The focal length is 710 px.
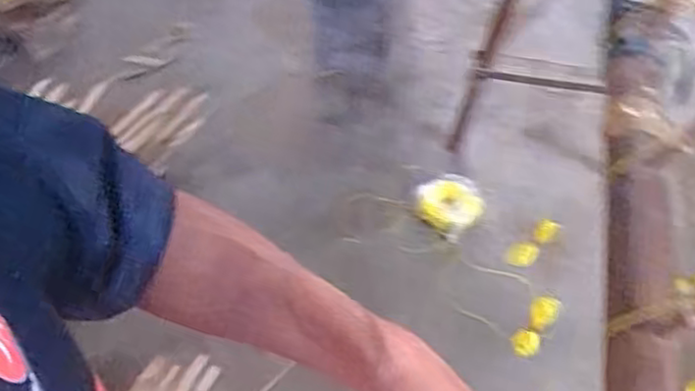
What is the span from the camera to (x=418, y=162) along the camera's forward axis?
1.684 m

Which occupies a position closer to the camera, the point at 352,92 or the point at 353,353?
the point at 353,353

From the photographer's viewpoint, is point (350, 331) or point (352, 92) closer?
point (350, 331)

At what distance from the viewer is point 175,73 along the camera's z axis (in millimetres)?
1770

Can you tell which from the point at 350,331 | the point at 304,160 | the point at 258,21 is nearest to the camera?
the point at 350,331

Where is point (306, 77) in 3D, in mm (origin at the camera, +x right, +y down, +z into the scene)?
(-103, -300, 1791)

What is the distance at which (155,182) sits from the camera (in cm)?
40.5

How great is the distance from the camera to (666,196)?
0.552 m

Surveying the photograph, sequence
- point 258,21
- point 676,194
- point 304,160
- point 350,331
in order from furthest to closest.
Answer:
point 258,21 > point 304,160 > point 676,194 > point 350,331

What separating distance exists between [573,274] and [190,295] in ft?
3.858

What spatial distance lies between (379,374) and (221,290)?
9.8cm

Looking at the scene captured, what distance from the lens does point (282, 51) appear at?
1834mm

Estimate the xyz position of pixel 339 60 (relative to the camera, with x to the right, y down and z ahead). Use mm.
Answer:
(-21, -338, 1768)

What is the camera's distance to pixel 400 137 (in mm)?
1714

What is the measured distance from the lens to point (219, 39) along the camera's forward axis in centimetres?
190.5

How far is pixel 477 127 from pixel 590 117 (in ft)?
0.882

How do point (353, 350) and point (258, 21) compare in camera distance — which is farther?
point (258, 21)

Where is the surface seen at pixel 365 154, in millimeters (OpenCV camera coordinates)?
(43, -96, 1663)

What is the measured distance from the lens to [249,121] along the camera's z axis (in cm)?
175.6

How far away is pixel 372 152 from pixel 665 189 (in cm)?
113.6

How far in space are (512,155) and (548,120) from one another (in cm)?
11.7

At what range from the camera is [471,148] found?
176.3 cm

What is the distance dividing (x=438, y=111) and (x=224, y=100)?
0.539 metres
